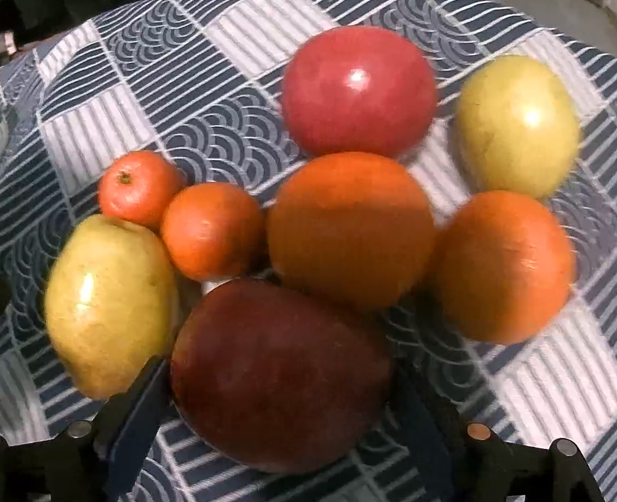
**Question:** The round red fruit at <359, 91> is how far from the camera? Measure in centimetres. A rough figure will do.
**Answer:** 12

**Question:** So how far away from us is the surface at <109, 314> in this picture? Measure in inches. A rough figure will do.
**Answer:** 4

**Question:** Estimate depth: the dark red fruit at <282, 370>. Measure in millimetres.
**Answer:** 82

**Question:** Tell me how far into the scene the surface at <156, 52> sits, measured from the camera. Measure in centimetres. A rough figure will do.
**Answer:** 21

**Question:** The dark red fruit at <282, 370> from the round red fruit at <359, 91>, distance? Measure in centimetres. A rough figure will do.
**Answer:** 10

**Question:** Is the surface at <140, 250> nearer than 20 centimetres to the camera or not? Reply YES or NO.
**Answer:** YES

